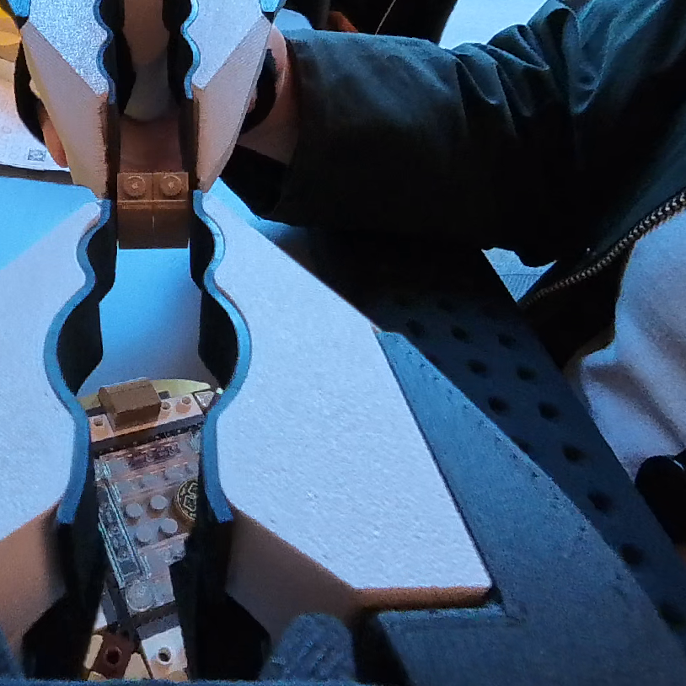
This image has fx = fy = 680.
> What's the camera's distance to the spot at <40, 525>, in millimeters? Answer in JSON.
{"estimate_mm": 66}
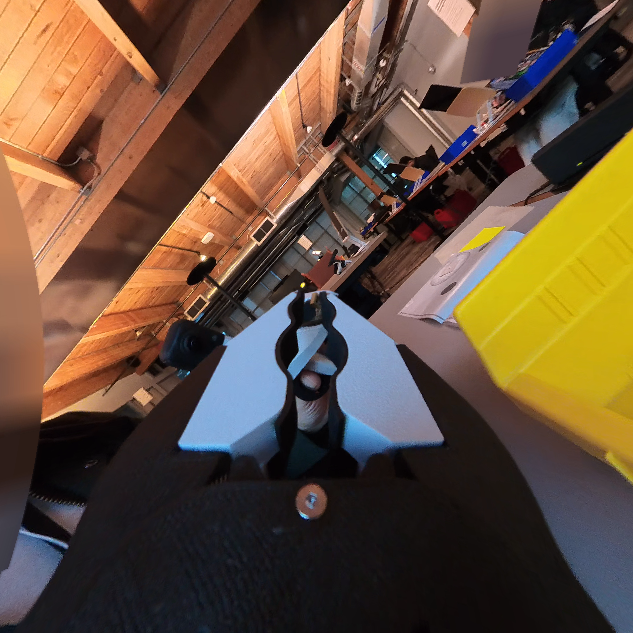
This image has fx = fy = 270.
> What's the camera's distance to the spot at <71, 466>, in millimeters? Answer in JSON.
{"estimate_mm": 276}
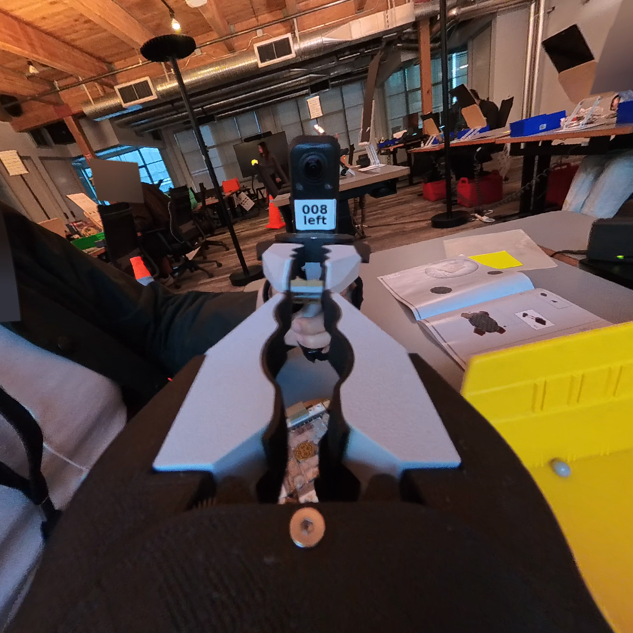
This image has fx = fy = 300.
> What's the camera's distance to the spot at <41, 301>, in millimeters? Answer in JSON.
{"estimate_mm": 271}
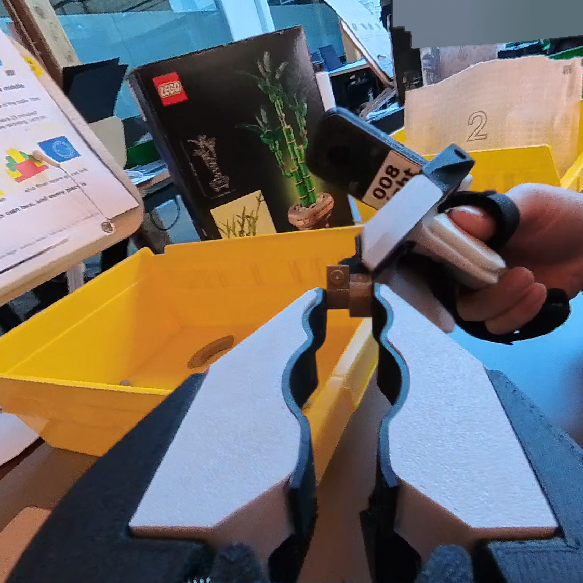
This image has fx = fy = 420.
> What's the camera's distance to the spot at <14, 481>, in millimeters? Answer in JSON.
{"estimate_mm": 378}
